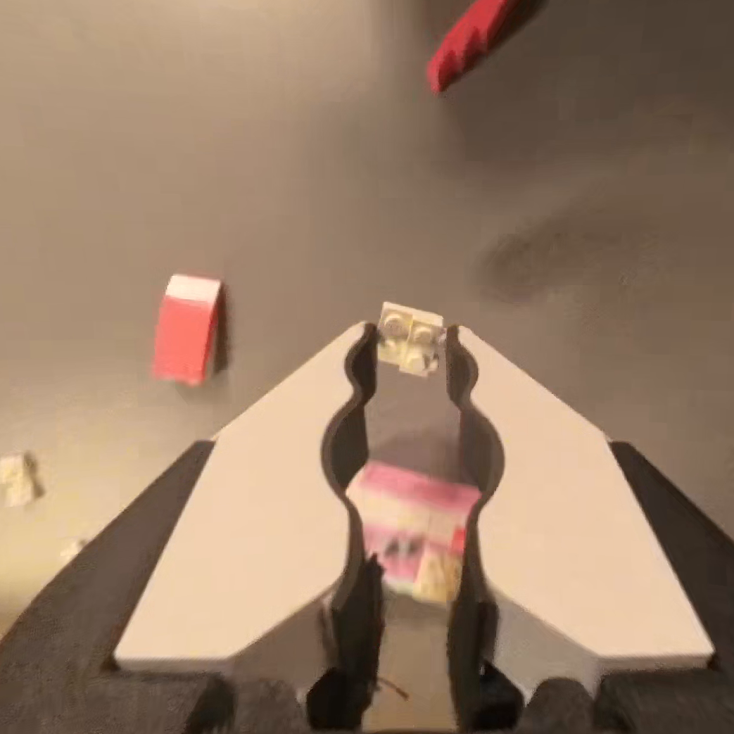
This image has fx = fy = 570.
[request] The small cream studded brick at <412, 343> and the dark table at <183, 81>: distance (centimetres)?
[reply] 11.6
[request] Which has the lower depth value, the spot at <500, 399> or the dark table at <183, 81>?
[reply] spot at <500, 399>
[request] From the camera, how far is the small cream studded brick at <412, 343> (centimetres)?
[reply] 14.8
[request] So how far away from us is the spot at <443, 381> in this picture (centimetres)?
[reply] 18.7
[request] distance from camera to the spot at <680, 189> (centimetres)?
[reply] 16.8
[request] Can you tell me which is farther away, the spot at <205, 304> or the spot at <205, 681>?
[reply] spot at <205, 304>
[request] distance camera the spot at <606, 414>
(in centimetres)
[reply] 18.0
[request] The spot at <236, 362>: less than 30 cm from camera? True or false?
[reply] True
